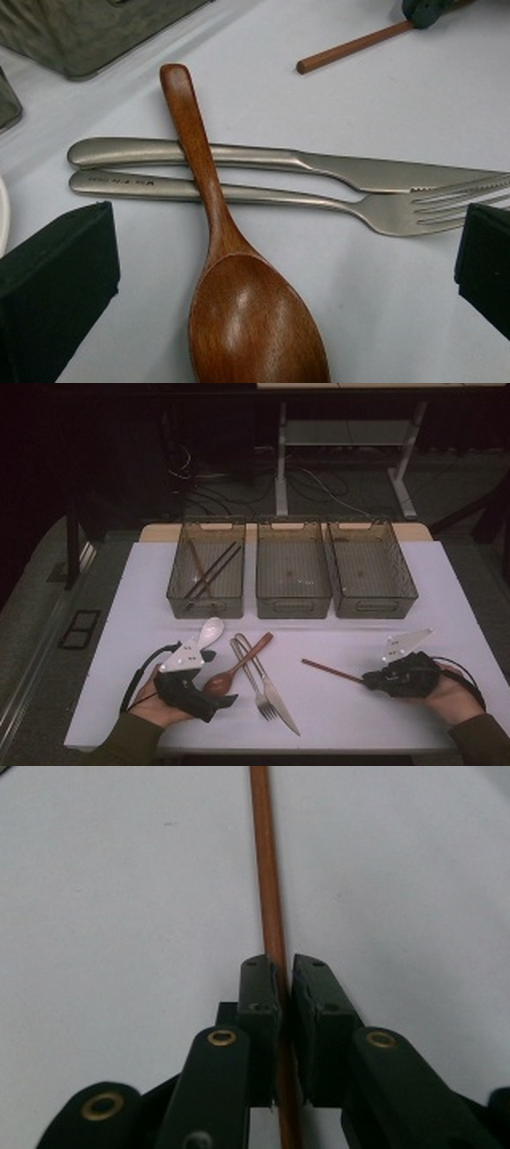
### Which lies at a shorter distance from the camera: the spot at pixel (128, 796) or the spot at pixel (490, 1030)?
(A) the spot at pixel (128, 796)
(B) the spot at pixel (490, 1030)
B

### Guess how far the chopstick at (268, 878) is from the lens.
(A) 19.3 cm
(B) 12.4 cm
B

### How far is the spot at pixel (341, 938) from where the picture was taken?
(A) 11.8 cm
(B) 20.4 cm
A

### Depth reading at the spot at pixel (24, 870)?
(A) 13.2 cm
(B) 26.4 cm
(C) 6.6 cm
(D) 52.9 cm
A

